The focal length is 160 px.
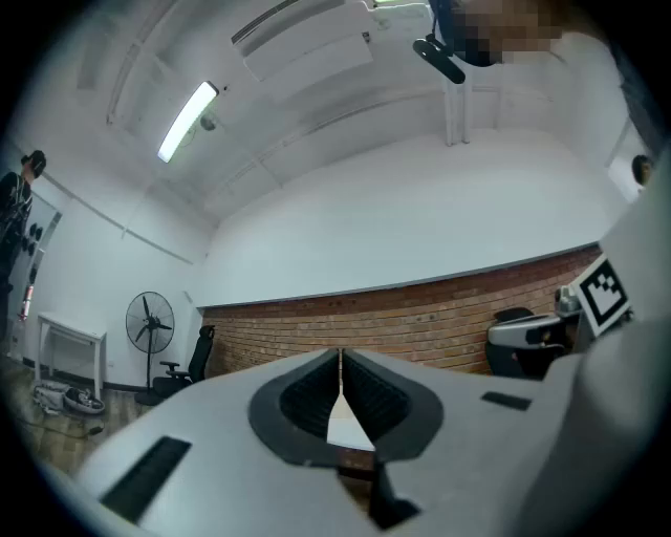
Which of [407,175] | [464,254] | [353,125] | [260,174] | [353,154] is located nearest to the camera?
[464,254]

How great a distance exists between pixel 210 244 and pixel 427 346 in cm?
353.4

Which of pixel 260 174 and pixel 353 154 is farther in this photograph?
pixel 260 174

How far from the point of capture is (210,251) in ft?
8.032

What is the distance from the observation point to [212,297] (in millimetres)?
1827

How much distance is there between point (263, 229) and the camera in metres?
1.832

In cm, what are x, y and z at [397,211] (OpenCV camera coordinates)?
(47.0, -44.5, 113.5)

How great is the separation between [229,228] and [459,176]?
3203 millimetres

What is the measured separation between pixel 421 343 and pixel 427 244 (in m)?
0.636

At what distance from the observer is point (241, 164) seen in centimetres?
175.2

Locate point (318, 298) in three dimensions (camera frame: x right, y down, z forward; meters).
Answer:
(-0.159, 0.251, 1.308)

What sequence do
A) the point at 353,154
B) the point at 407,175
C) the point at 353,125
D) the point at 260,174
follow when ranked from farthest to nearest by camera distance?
1. the point at 260,174
2. the point at 353,154
3. the point at 353,125
4. the point at 407,175

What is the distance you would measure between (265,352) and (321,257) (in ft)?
3.432

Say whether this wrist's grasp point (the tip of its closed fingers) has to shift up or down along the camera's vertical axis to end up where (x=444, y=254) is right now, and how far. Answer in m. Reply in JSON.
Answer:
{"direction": "up", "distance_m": 0.144}

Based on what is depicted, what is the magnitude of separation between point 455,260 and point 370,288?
0.574m

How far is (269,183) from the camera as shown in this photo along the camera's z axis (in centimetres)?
204.3

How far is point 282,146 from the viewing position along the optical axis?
1.578 metres

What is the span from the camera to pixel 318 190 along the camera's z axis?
1661 mm

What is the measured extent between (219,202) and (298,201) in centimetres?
177.2

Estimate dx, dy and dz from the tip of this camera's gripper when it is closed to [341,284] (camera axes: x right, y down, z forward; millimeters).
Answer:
(22, 61, 998)

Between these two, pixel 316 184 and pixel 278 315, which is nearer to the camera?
pixel 278 315

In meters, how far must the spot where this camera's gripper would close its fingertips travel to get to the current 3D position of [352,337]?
1.057

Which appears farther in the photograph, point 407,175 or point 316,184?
point 316,184

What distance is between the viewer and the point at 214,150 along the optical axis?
4.935 ft

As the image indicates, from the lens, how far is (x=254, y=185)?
206.0 centimetres

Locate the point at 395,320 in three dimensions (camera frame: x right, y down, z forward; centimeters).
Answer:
(39.2, 34.6, 98.9)

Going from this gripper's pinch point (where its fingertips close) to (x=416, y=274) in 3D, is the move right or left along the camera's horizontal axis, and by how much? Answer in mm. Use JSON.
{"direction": "right", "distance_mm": 487}
